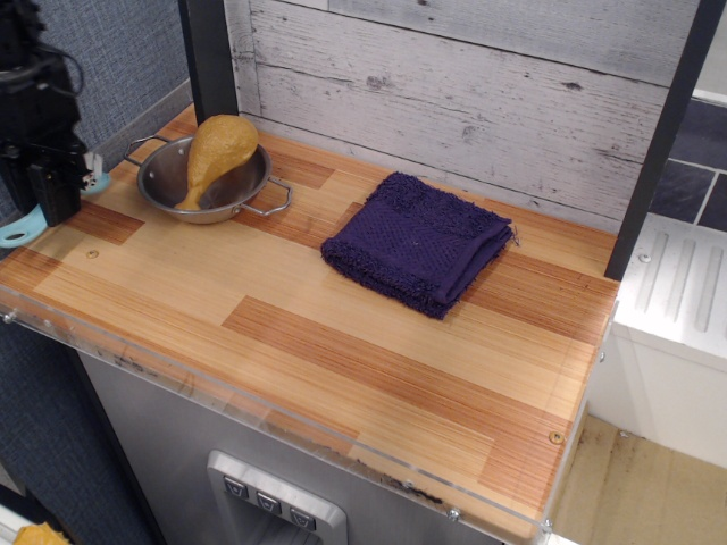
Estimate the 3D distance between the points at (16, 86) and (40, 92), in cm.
1.8
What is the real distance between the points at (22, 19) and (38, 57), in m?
0.027
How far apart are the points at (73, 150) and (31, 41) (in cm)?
6.8
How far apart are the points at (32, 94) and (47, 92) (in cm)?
1.1
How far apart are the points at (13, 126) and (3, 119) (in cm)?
0.7
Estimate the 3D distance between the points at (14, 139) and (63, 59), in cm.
6.0
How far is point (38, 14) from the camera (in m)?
0.432
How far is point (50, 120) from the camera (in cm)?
45.0
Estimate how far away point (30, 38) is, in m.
0.416
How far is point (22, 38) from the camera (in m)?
0.416
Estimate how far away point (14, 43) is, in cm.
40.6
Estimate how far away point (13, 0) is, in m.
0.406
